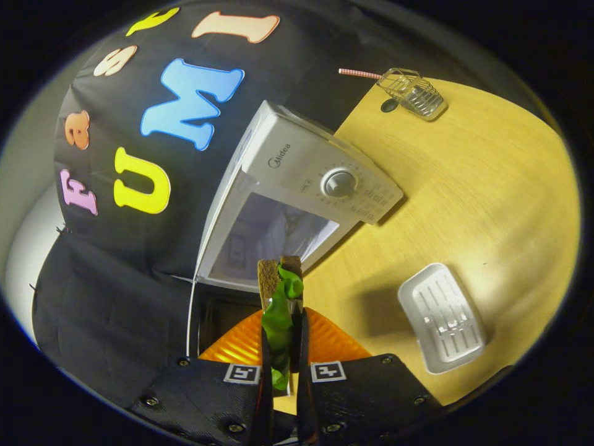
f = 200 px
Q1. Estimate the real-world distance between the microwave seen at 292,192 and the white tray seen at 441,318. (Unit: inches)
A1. roughly 10.9 inches

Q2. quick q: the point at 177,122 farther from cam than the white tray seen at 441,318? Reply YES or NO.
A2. YES

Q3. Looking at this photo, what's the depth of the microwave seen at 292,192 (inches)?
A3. roughly 10.0 inches

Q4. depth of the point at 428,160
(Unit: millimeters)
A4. roughly 292 millimeters

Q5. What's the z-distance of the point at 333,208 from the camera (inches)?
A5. roughly 11.2 inches

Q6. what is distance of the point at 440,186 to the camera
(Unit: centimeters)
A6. roughly 26.1 centimeters

